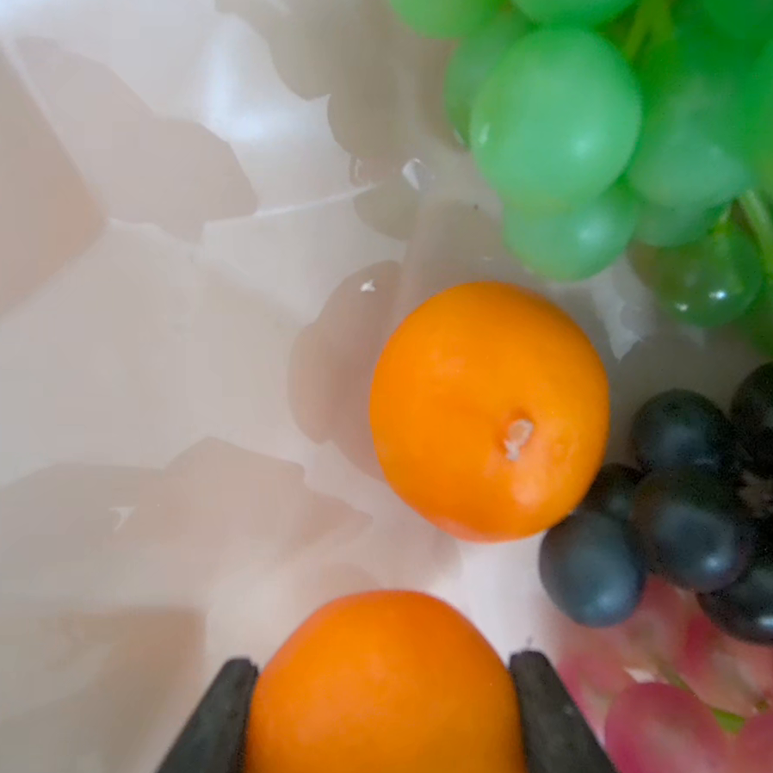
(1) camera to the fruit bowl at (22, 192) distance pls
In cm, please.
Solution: approximately 8.1 cm
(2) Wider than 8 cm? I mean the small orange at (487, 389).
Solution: no
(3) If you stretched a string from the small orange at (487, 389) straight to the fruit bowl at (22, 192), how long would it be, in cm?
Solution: approximately 7.4 cm
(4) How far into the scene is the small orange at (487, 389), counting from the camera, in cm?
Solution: approximately 9.4 cm
